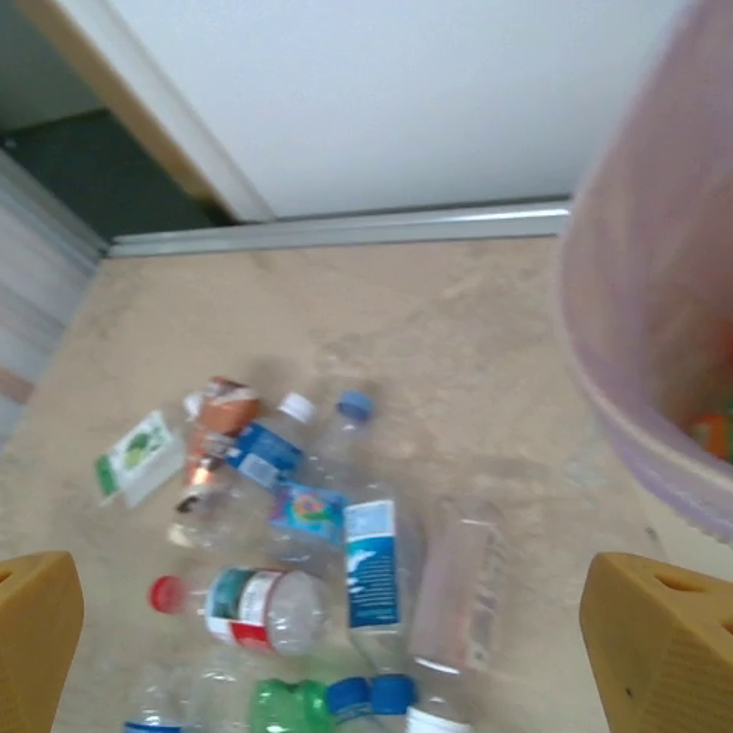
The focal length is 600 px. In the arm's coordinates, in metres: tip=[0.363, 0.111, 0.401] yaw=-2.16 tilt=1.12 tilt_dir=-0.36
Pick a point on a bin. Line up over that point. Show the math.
Bin: at (691, 237)
Going straight down, the gripper lands at: (594, 725)
Error right in the picture ≈ 0.114 m
Error up in the picture ≈ 0.204 m
Picture right, in the arm's axes = (cos(yaw), sin(yaw)) = (cos(-2.16), sin(-2.16)) = (-0.556, -0.831)
Picture up, in the arm's axes = (-sin(yaw), cos(yaw)) = (0.831, -0.556)
Move = error right × picture right + error up × picture up = 0.114 × (-0.556, -0.831) + 0.204 × (0.831, -0.556) = (0.106, -0.208) m
Target = tip + move = (0.363, 0.111) + (0.106, -0.208) = (0.469, -0.097) m
Length of the move = √(0.106² + (-0.208)²) = 0.233 m
Lined up to begin with (within 0.02 m)? 0.233 ≥ 0.02, so no
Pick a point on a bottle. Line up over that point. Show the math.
Bottle: at (260, 610)
Going straight down, the gripper lands at: (594, 725)
Error right in the picture ≈ -0.211 m
Error up in the picture ≈ 0.075 m
Picture right, in the arm's axes = (cos(yaw), sin(yaw)) = (cos(-2.16), sin(-2.16)) = (-0.556, -0.831)
Picture up, in the arm's axes = (-sin(yaw), cos(yaw)) = (0.831, -0.556)
Move = error right × picture right + error up × picture up = -0.211 × (-0.556, -0.831) + 0.075 × (0.831, -0.556) = (0.180, 0.134) m
Target = tip + move = (0.363, 0.111) + (0.180, 0.134) = (0.543, 0.245) m
Length of the move = √(0.180² + 0.134²) = 0.224 m
Lined up to begin with (within 0.02 m)? 0.224 ≥ 0.02, so no
